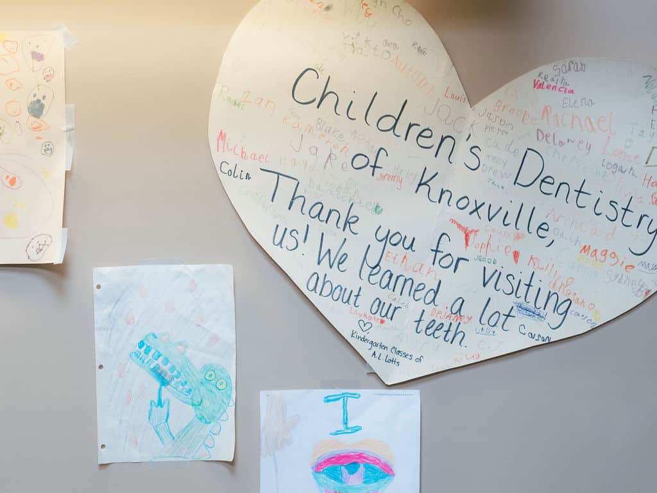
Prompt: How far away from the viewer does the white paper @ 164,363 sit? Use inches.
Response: 49.8 inches

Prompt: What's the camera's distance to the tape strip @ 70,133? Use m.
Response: 1.248 meters

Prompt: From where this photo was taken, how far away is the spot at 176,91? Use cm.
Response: 125.2 centimeters

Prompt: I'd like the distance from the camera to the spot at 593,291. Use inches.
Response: 50.4 inches

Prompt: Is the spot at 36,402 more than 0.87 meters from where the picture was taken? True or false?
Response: true

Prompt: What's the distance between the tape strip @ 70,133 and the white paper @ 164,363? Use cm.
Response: 35.4 centimeters

